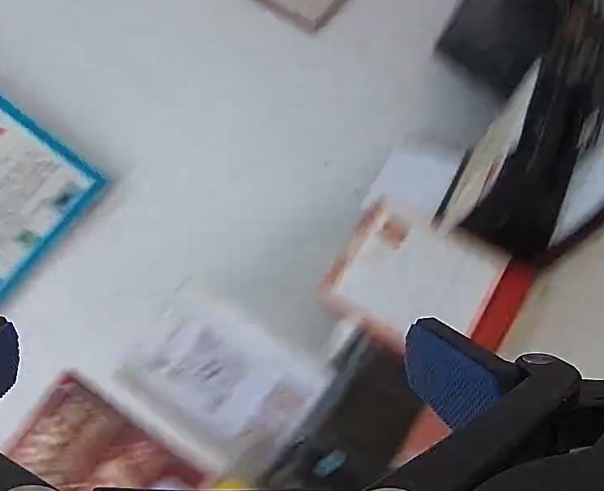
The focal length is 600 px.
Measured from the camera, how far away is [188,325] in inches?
38.49

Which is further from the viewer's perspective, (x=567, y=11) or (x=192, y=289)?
(x=567, y=11)

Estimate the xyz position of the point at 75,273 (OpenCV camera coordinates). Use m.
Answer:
(-0.461, 0.064, 1.190)

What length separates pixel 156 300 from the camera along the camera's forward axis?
3.964 ft

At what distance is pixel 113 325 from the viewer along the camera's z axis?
116.6 cm

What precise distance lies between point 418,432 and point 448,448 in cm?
83.8

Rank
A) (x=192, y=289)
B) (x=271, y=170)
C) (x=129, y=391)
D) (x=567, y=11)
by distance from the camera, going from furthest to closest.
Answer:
1. (x=567, y=11)
2. (x=271, y=170)
3. (x=192, y=289)
4. (x=129, y=391)

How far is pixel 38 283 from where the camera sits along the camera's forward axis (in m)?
1.163

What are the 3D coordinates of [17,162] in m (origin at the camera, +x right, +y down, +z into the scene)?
(-0.646, -0.182, 1.274)

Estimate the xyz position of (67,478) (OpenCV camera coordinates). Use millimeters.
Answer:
(-347, 371, 847)

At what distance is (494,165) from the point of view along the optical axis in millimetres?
1095

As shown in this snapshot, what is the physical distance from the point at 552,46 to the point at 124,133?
1248 mm

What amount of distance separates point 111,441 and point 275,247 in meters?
0.574

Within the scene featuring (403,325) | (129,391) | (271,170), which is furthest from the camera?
(271,170)

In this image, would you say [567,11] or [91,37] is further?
[567,11]

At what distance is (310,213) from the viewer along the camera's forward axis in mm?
1365

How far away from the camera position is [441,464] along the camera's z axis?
0.068 m

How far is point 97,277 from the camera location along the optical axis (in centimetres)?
119.6

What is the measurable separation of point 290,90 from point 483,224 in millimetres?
702

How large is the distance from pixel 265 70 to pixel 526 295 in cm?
89.4

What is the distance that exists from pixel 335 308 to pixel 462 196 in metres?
0.500

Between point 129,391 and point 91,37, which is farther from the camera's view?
point 91,37

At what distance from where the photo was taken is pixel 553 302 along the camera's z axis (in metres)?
0.787
